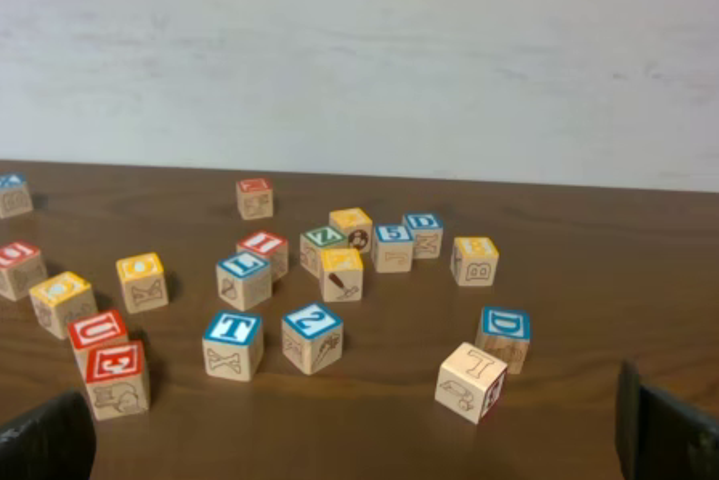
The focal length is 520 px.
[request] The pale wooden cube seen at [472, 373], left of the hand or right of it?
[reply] right
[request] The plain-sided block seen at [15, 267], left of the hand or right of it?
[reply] left
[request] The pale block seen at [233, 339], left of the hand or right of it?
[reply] left
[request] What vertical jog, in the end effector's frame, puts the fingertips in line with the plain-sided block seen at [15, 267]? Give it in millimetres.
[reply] 97 mm down
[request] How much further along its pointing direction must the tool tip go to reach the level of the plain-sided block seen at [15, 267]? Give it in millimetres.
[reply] approx. 265 mm
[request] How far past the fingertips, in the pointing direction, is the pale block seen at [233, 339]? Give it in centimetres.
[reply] approx. 19.4 cm
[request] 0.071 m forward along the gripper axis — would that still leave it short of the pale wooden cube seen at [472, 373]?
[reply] yes
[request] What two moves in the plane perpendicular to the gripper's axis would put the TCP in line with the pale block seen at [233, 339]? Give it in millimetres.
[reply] 73 mm left, then 111 mm down
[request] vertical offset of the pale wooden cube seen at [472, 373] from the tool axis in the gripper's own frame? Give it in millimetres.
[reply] 121 mm down
